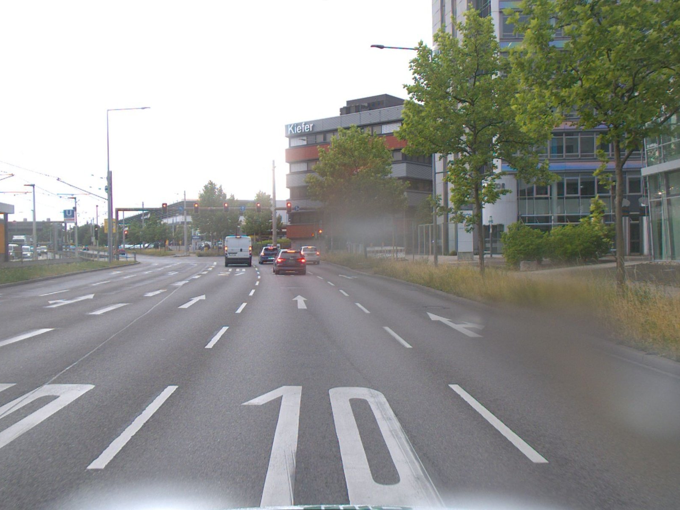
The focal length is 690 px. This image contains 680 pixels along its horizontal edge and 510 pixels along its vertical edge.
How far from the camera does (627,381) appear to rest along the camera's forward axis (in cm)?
869

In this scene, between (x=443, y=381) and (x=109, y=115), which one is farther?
(x=109, y=115)

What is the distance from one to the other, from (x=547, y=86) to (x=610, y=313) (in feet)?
13.8

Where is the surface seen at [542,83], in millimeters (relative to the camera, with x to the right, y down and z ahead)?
(3800, -3067, 12998)

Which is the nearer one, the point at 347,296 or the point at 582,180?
the point at 347,296

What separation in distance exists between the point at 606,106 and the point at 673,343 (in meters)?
5.07

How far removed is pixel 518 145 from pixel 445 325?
14068 mm

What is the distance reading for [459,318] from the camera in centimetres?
1629

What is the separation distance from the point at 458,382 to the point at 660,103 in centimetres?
801

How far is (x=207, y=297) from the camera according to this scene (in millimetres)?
22026

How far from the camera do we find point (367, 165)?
52.0 metres

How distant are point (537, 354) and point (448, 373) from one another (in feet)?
8.14

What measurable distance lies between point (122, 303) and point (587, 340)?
42.1 feet

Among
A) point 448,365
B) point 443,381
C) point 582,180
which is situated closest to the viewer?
point 443,381

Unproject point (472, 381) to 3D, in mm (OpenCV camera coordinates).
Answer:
(1631, 1482, 8502)

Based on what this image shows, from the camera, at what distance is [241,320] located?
15236mm

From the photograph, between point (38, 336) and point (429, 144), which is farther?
point (429, 144)

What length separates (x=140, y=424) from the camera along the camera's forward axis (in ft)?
20.3

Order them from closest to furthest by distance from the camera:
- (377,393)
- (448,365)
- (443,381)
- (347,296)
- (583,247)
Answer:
(377,393) → (443,381) → (448,365) → (347,296) → (583,247)

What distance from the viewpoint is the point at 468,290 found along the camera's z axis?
72.1ft

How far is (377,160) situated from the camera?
4977 centimetres

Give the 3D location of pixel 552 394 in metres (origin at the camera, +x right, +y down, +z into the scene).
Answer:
(2.37, 1.48, 7.71)

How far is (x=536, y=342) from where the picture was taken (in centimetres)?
1218
